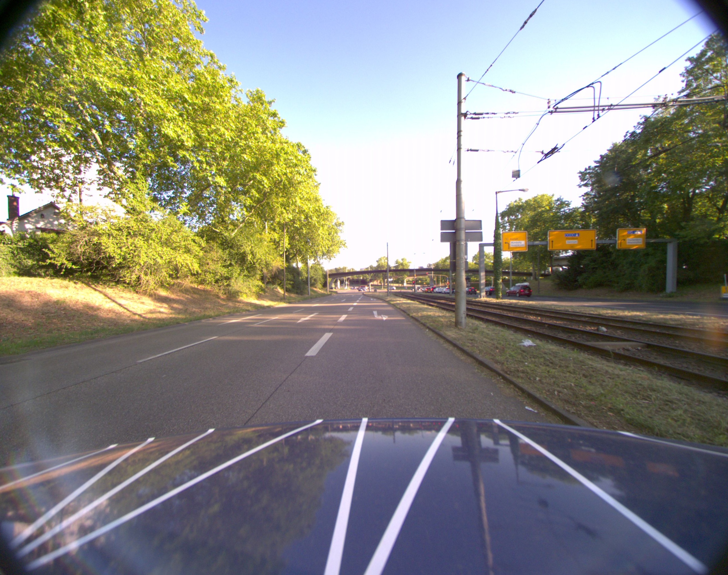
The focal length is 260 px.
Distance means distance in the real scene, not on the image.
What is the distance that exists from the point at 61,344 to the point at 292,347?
742cm

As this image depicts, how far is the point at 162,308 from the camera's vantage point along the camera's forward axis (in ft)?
50.5

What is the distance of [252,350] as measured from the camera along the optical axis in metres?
7.22

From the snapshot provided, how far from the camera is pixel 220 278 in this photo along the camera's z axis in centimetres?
2408

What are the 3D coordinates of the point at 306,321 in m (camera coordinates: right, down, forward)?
(-3.06, 1.61, 13.30)

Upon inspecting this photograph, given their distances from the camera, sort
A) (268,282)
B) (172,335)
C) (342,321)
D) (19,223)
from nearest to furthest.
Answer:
1. (172,335)
2. (342,321)
3. (19,223)
4. (268,282)

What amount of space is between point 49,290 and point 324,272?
192ft

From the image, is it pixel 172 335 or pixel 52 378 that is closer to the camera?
pixel 52 378

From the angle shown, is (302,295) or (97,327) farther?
(302,295)

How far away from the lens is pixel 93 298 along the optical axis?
43.2ft

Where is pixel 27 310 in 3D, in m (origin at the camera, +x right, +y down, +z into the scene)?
(-13.43, 0.80, 10.17)

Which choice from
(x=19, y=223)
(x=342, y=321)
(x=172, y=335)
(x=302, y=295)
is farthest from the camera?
(x=302, y=295)

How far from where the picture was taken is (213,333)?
1030cm

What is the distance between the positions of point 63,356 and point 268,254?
2082 centimetres

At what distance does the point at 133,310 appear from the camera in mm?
13608

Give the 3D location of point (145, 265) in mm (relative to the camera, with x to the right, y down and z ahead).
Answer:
(-12876, -1435, 14930)

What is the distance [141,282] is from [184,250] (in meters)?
3.18

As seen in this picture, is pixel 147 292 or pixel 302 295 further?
pixel 302 295

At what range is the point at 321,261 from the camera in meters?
77.3

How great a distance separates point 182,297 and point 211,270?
206 inches

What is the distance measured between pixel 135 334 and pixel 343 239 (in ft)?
200

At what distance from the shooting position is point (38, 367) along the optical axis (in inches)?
245

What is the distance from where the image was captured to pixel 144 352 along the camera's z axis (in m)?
7.43
